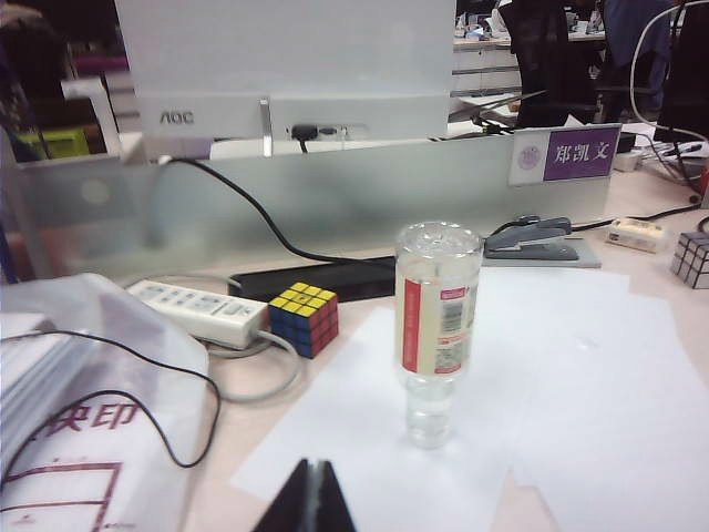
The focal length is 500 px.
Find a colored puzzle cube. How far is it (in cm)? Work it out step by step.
Location: (304, 313)
Edge pixels: (280, 295), (334, 336)
Size in pixels = √((334 - 280)² + (336 - 295)²) = 68 px
Physical size ≈ 7.9 cm
Distance from the camera = focal length × physical size / size in pixels = 500 × 7.9 / 68 = 58.1 cm
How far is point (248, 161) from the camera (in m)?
0.703
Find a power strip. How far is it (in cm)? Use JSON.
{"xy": [229, 320], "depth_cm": 55.8}
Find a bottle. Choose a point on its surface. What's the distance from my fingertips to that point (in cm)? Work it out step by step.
Where the fingertips would meet: at (314, 468), depth ≈ 9.5 cm
Bottle: at (439, 254), depth ≈ 35.7 cm
Ahead = object depth - fingertip depth = 35.7 - 9.5 = 26.2 cm
Right of the fingertips ≈ 6.3 cm
Down from the fingertips ≈ -4.7 cm
Distance = √(ahead² + right² + down²) = √(26.2² + 6.3² + (-4.7)²) = 27.4 cm
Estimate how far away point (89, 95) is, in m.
0.870
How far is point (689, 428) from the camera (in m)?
0.465
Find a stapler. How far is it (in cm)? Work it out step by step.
Location: (537, 241)
Edge pixels: (531, 223), (531, 259)
Size in pixels = 259 - 223 = 36 px
Physical size ≈ 5.5 cm
Distance from the camera = focal length × physical size / size in pixels = 500 × 5.5 / 36 = 76.4 cm
